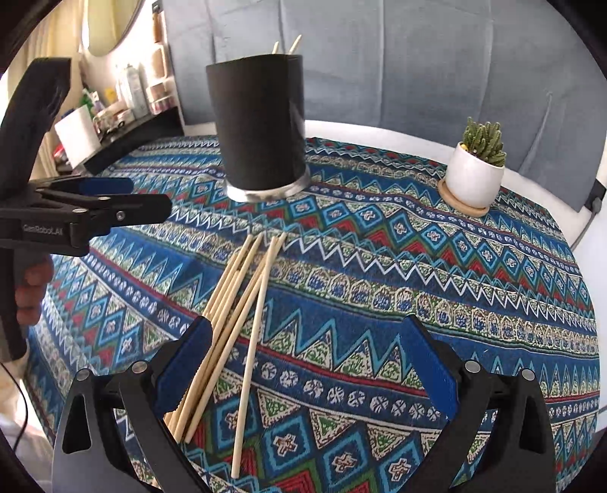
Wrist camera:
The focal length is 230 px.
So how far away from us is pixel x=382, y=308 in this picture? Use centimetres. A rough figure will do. 17 centimetres
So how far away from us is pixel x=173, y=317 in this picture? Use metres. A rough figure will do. 0.16 metres
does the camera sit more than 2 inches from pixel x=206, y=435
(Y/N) Y
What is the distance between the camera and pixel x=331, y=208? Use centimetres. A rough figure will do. 25 centimetres
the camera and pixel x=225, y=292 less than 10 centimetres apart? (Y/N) N
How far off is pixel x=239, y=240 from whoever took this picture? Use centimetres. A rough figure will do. 22 centimetres
